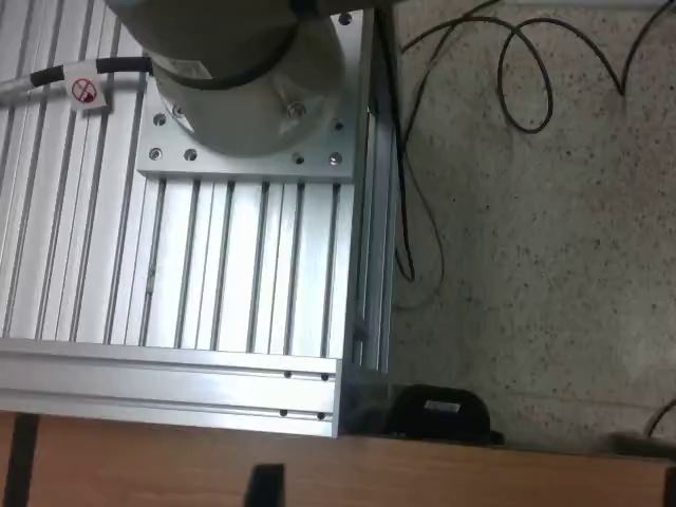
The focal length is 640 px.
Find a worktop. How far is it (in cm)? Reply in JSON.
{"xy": [160, 469], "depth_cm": 56.4}
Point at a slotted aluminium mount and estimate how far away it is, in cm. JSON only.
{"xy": [181, 275], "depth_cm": 53.9}
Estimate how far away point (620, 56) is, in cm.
135.6
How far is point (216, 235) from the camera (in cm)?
54.2
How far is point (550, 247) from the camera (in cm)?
128.9
